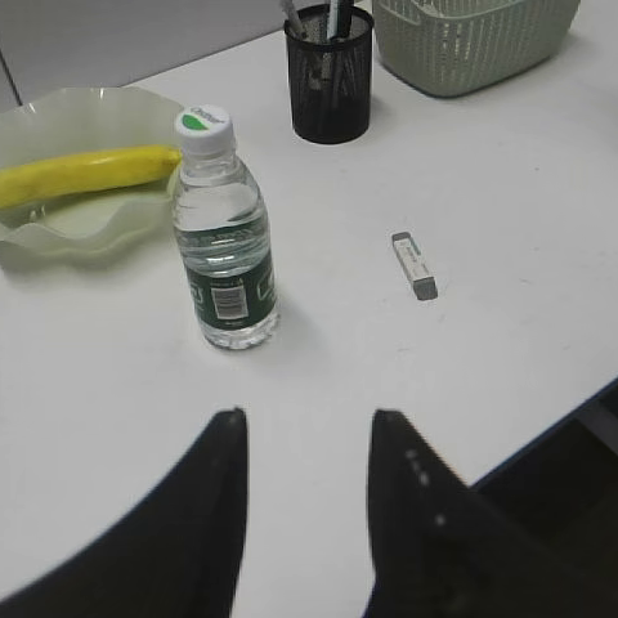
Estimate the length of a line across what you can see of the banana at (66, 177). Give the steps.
Actual size ≈ 3.3 cm
Edges: (62, 155), (69, 193)
Apparent size = √((69 - 62)² + (193 - 155)²) = 39 px
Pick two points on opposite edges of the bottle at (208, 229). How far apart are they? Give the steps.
Actual size ≈ 5.7 cm
Edges: (176, 238), (267, 215)
Apparent size = √((267 - 176)² + (238 - 215)²) = 94 px
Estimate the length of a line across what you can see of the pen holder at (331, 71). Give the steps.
Actual size ≈ 7.4 cm
Edges: (289, 74), (370, 74)
Apparent size = 370 - 289 = 81 px
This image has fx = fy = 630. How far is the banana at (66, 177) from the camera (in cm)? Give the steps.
Distance = focal length · actual size / apparent size = 630 · 3.3 / 39 = 53.3 cm
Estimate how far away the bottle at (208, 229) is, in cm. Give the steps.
Distance = focal length · actual size / apparent size = 630 · 5.7 / 94 = 38.2 cm
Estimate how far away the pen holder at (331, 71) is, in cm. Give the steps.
Distance = focal length · actual size / apparent size = 630 · 7.4 / 81 = 57.6 cm
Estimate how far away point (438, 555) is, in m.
0.073
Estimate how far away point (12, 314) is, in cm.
48.5
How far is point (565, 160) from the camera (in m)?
0.569
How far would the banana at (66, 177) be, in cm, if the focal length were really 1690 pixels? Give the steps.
Distance = focal length · actual size / apparent size = 1690 · 3.3 / 39 = 143.0 cm
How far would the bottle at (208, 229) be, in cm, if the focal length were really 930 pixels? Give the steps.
Distance = focal length · actual size / apparent size = 930 · 5.7 / 94 = 56.4 cm
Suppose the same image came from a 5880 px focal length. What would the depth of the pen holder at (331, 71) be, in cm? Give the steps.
Distance = focal length · actual size / apparent size = 5880 · 7.4 / 81 = 537.2 cm
